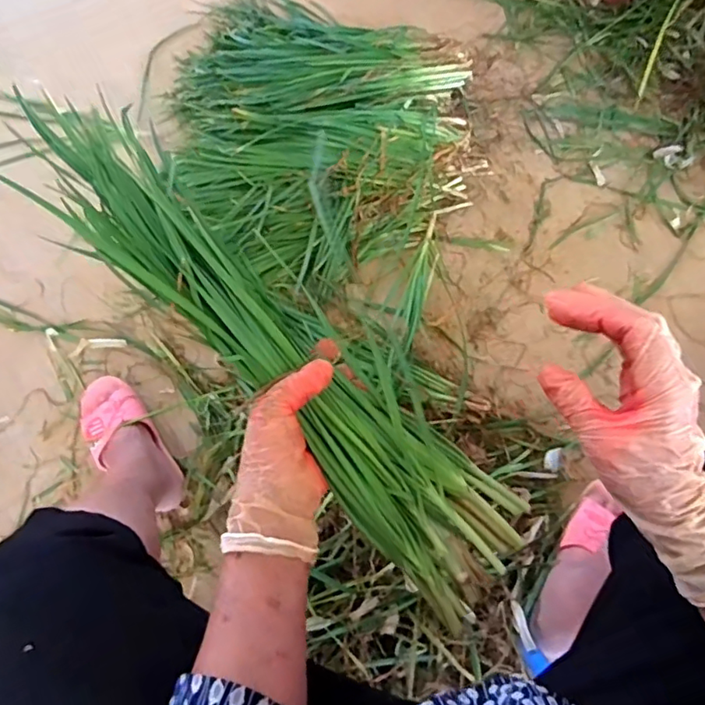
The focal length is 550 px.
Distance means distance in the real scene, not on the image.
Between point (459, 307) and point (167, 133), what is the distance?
0.669 m

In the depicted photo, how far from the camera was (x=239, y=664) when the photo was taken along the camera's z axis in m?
0.342

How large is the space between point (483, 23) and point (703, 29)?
0.443 metres

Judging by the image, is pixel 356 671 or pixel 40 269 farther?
pixel 40 269

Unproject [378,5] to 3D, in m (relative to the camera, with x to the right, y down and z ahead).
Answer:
(0.060, -0.815, 1.291)

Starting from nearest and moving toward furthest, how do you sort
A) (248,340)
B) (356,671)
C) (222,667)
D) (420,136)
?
(222,667) → (248,340) → (356,671) → (420,136)

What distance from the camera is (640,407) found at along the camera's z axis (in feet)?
1.067

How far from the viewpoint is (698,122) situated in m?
1.046

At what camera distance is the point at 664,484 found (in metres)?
0.322

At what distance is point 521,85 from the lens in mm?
1136

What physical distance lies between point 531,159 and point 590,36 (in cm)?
35.9

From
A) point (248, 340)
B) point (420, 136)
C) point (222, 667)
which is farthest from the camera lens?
point (420, 136)

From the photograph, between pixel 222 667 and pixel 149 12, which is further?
pixel 149 12

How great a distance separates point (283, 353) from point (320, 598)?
1.273ft

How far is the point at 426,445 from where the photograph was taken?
1.483 feet

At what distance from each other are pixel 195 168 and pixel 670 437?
0.910 meters

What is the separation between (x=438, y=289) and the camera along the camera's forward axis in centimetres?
93.4

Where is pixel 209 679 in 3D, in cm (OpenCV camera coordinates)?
(-8.9, 20.3, 33.7)

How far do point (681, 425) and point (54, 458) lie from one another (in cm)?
86.8

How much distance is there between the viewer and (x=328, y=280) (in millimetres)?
947

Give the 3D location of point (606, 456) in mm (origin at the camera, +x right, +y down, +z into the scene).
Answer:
(154, 63, 330)

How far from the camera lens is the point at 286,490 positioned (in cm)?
40.7

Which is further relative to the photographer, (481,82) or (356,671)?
(481,82)
